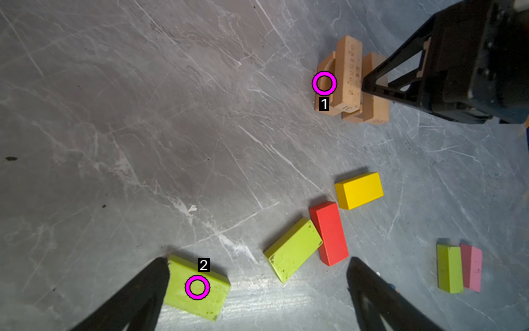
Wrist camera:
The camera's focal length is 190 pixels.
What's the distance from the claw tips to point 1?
roughly 21.3 centimetres
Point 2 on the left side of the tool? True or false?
true
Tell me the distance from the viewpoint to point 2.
About 16.0 centimetres.
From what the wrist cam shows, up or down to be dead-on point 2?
Down, in the image.
